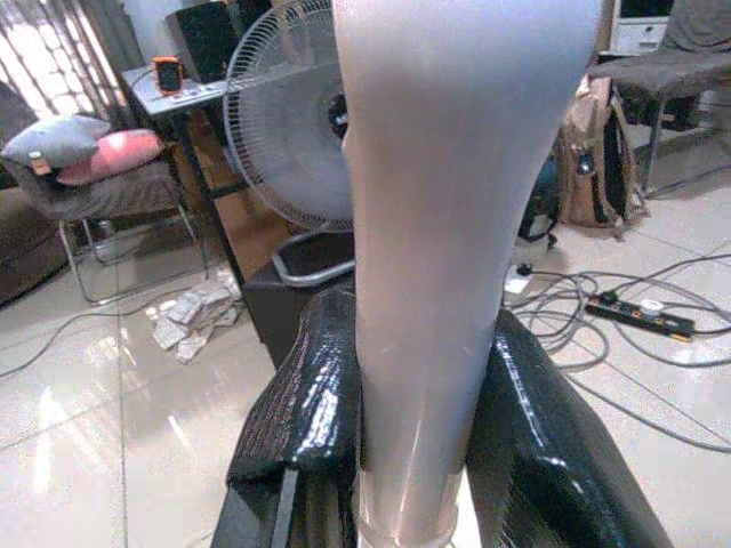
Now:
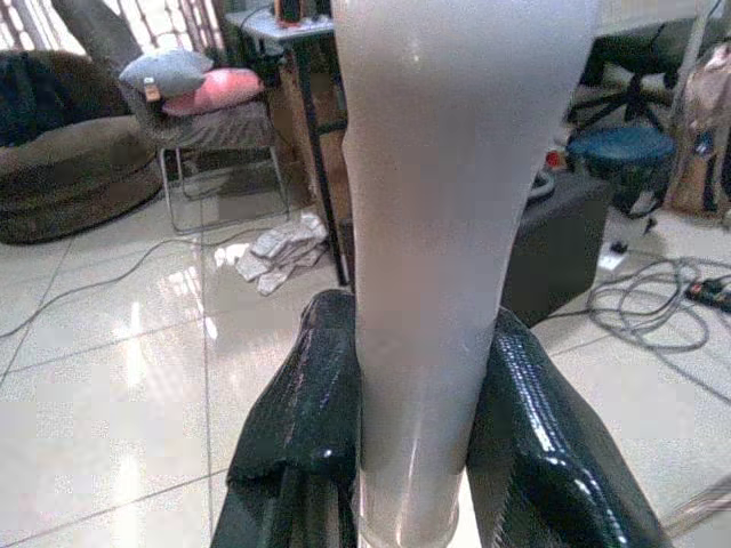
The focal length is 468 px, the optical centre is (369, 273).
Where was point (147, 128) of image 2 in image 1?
[41, 203]
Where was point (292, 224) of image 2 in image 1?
[209, 283]
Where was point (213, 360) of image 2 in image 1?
[133, 442]
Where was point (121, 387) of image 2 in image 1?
[29, 490]
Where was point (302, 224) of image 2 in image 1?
[218, 282]
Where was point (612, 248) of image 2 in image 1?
[518, 271]
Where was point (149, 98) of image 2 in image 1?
[38, 173]
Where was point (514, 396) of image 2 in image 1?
on the gripper
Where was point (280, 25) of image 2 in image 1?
[161, 93]
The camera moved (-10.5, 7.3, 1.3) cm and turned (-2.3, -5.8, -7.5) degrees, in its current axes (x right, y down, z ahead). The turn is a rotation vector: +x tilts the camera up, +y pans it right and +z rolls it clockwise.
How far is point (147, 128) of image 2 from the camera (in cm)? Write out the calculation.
In image 1: (41, 203)
Lens distortion: small
Corrected for the turn = (41, 203) rotated by (2.3, 5.8, 7.5) degrees = (117, 151)
Disparity in x = 117 - 147 = -30 px
Pixels from centre = 117 - 369 = -252 px
Depth = (focal length · move right - pixels from centre · move ahead) / disparity = (468 · (-10.5) - (-252) · 1.3) / (-30) = (-4914 - (-327.6)) / (-30) = -4586.4 / (-30) = 152.9 cm
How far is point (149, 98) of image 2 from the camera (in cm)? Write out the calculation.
In image 1: (38, 173)
Lens distortion: small
Corrected for the turn = (38, 173) rotated by (2.3, 5.8, 7.5) degrees = (117, 123)
Disparity in x = 117 - 149 = -32 px
Pixels from centre = 117 - 369 = -252 px
Depth = (focal length · move right - pixels from centre · move ahead) / disparity = (468 · (-10.5) - (-252) · 1.3) / (-32) = (-4914 - (-327.6)) / (-32) = -4586.4 / (-32) = 143.3 cm
